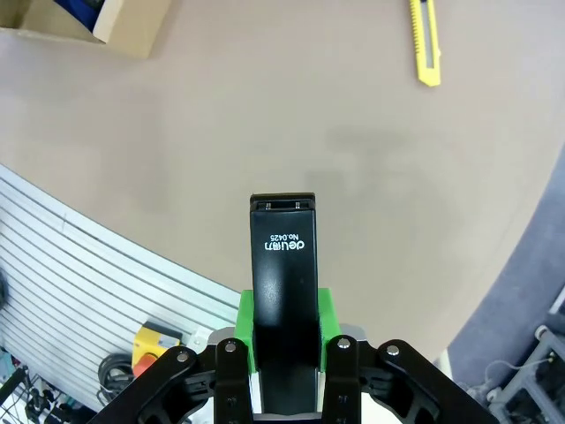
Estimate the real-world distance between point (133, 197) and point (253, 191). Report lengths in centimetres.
Around 14 centimetres, point to point.

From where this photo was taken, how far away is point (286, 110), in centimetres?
Depth: 30 centimetres.

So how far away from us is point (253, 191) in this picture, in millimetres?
It's about 325 millimetres away.

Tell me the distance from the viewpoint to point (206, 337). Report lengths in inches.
21 inches, roughly.

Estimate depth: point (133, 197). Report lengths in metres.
0.33 metres or so.

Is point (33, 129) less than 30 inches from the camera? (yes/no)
Yes

